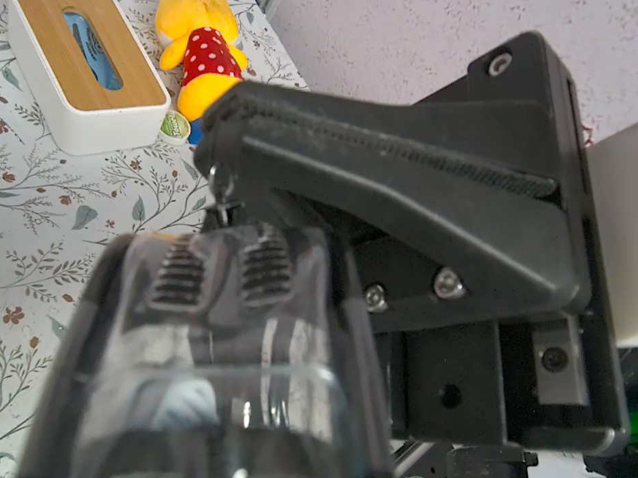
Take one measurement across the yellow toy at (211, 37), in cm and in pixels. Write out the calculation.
Real size ≈ 11.1 cm
Edges: (163, 52), (238, 30)
Size in pixels = √((238 - 163)² + (52 - 30)²) = 78 px
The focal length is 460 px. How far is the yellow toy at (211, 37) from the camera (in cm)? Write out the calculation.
Distance from the camera = focal length · real size / size in pixels = 460 · 11.1 / 78 = 65.5 cm
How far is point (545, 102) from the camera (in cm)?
10.4
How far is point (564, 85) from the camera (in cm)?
11.3
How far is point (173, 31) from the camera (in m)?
0.608
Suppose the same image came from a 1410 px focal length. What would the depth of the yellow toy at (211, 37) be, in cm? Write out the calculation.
Distance from the camera = focal length · real size / size in pixels = 1410 · 11.1 / 78 = 200.7 cm
